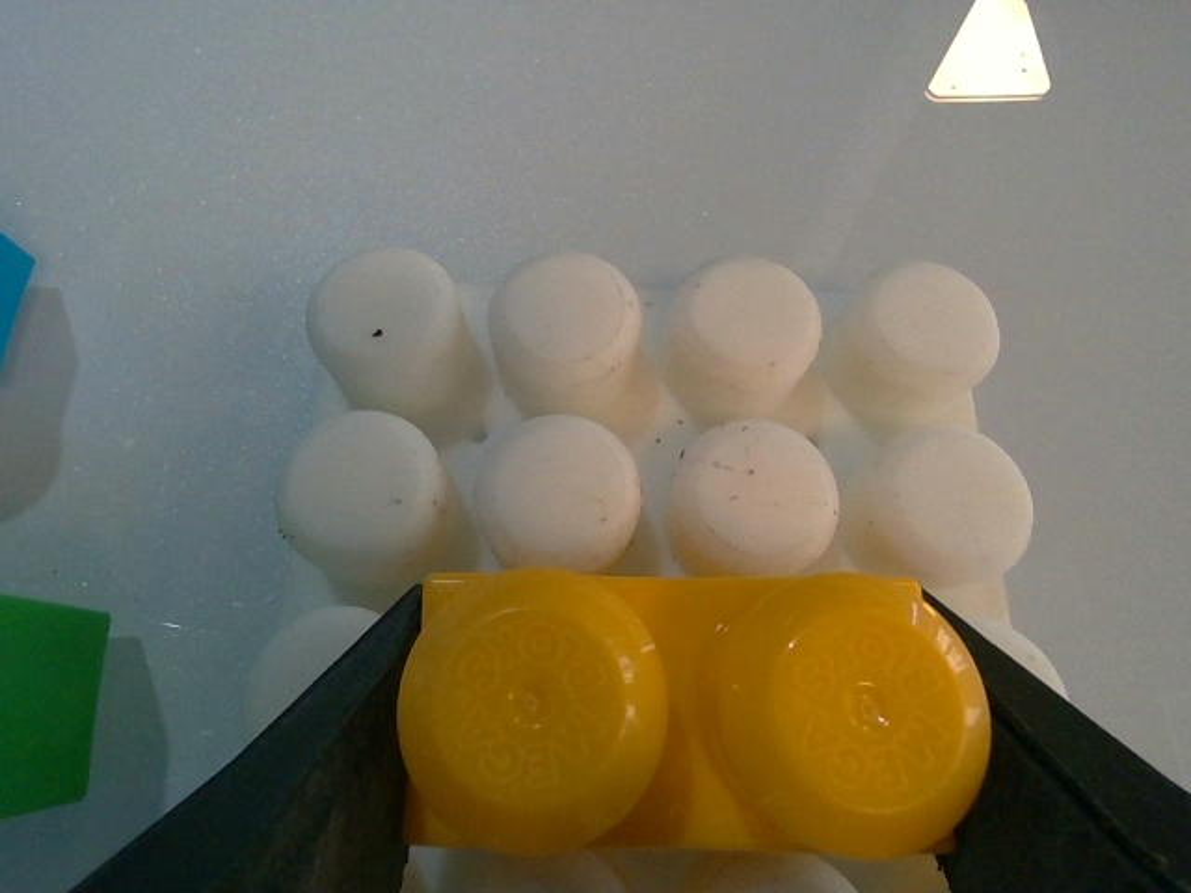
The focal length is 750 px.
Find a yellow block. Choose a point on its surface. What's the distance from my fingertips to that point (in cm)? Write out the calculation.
Where the fingertips would meet: pixel (657, 612), depth ≈ 10.2 cm
Yellow block: pixel (581, 711), depth ≈ 6.8 cm
Forward = object depth − fingertip depth = 6.8 − 10.2 = -3.4 cm
Right of the fingertips ≈ -1.0 cm
Down from the fingertips ≈ 0.2 cm
Straight-line distance = √(forward² + right² + down²) = √((-3.4)² + (-1.0)² + 0.2²) = 3.5 cm
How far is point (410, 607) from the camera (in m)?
0.09
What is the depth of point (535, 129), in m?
0.17
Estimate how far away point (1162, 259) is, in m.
0.16
